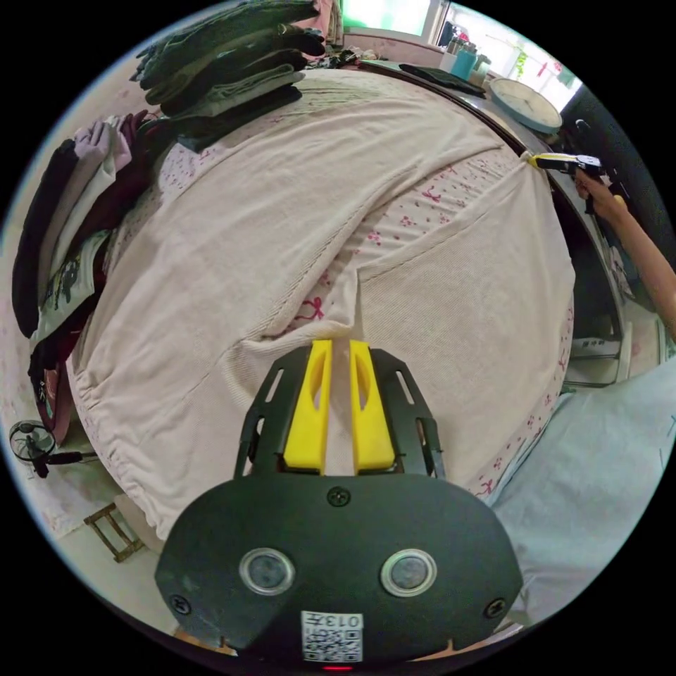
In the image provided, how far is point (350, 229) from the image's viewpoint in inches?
6.19

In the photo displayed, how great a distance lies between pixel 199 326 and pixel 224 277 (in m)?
0.05

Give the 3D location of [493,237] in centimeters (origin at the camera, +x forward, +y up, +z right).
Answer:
(16.4, 11.9, 17.1)

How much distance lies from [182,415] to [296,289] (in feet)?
0.55

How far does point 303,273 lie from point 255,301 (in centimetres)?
4.4

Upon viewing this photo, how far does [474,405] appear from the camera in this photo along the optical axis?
0.505 ft

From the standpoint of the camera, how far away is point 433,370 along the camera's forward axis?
0.509 feet

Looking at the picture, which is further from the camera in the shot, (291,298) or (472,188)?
(472,188)

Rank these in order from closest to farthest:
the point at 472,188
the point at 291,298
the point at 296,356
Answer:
the point at 296,356 → the point at 291,298 → the point at 472,188

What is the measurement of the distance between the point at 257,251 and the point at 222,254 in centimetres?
4.1

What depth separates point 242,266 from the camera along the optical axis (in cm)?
15.6

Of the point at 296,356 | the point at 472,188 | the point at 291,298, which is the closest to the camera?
the point at 296,356

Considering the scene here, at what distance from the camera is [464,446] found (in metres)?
0.15

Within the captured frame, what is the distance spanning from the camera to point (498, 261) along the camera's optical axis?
163mm

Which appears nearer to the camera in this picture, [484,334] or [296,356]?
[296,356]

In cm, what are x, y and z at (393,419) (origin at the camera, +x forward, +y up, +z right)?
(7.4, -3.0, 2.1)

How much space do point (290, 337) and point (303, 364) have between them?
44mm

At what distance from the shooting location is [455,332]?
15.7 centimetres

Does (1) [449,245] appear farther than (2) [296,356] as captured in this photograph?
Yes

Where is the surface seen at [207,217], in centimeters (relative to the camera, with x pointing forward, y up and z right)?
(16.6, 14.2, -15.1)

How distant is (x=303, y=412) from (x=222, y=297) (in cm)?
13.8

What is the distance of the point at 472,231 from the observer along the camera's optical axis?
164 mm

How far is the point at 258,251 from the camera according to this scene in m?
0.16
